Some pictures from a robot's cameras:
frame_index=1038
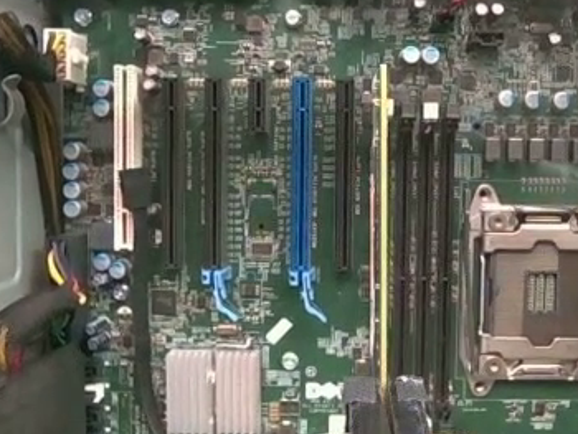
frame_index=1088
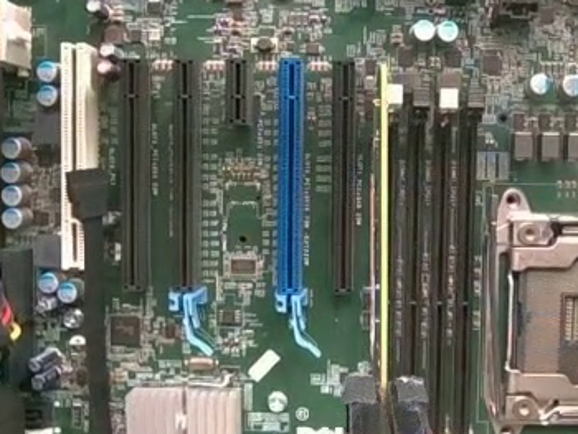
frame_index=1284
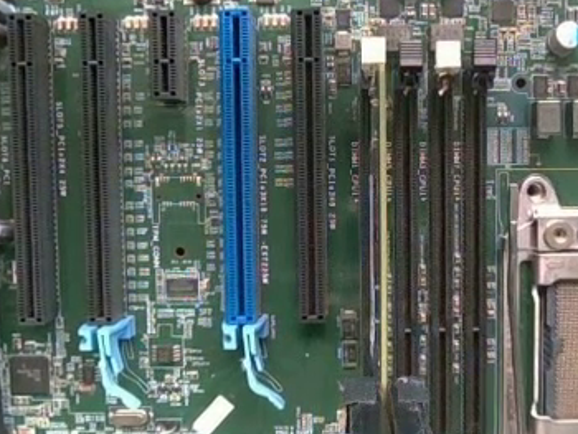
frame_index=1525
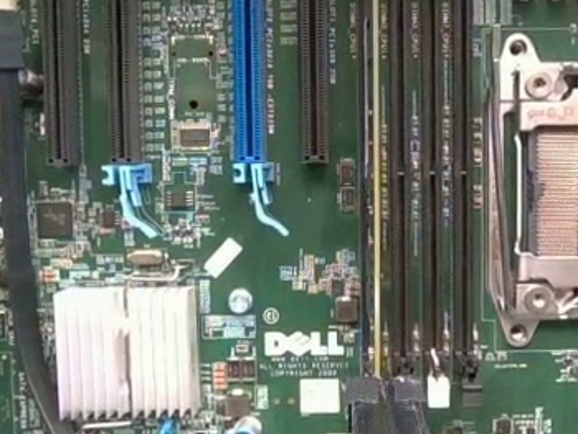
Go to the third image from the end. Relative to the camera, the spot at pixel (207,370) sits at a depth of 27.0 centimeters.
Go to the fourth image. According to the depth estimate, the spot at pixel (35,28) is 22.1 centimeters from the camera.
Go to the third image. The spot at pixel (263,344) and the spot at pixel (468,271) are 6.6 centimeters apart.
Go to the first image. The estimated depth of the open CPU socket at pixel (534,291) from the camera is 30.4 centimeters.
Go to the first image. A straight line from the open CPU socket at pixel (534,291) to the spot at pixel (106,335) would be 20.8 centimeters long.
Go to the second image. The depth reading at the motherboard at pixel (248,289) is 26.5 centimeters.
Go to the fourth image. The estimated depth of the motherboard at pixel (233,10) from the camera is 20.9 centimeters.
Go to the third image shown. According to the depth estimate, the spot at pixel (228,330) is 18.9 centimeters from the camera.
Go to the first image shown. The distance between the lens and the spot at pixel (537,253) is 30.2 centimeters.
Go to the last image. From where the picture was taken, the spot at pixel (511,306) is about 21.1 centimeters away.
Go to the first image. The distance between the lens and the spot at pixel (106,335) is 32.6 centimeters.
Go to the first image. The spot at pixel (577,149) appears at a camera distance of 29.5 centimeters.
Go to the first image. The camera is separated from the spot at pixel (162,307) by 32.3 centimeters.
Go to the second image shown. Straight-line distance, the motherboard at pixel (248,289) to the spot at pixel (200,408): 5.1 centimeters.
